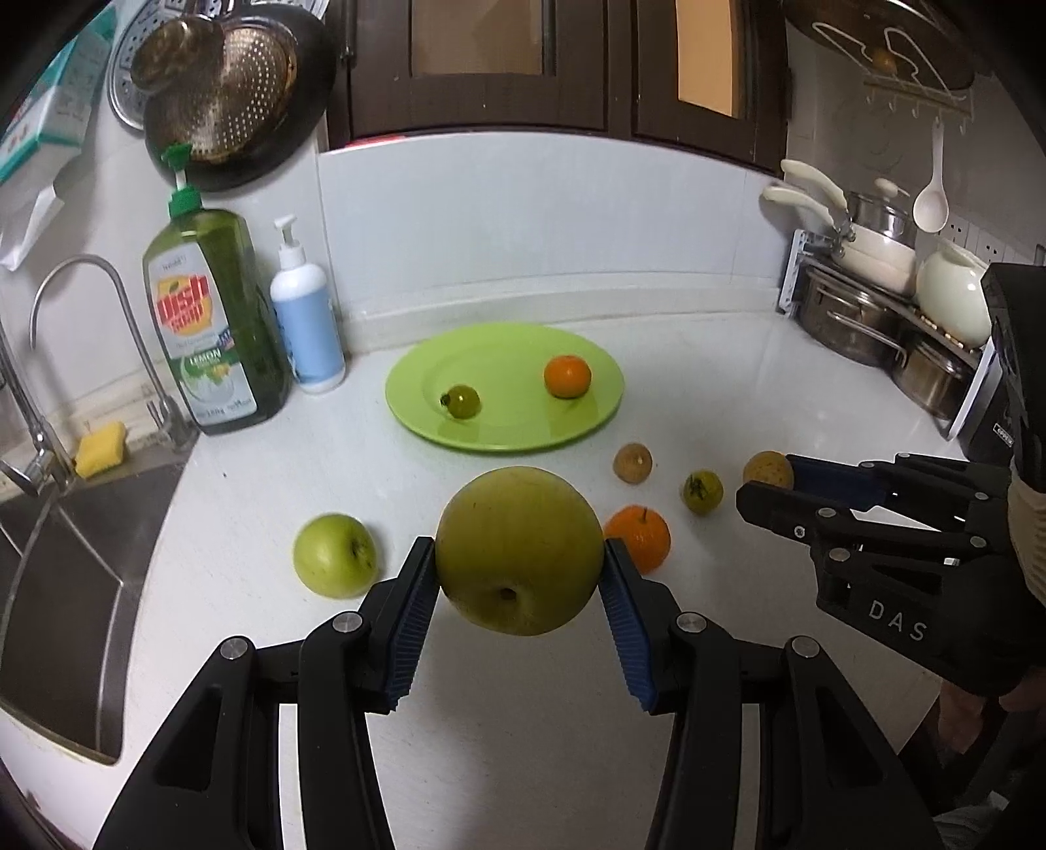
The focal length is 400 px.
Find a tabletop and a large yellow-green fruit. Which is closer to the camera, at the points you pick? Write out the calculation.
Tabletop: at (497, 752), depth: about 15.0 cm
Large yellow-green fruit: at (518, 551), depth: about 9.5 cm
Compare the depths: 9.5 < 15.0
Closer to the camera: large yellow-green fruit
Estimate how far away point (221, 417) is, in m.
0.323
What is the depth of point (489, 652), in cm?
19.3
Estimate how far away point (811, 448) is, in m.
0.316
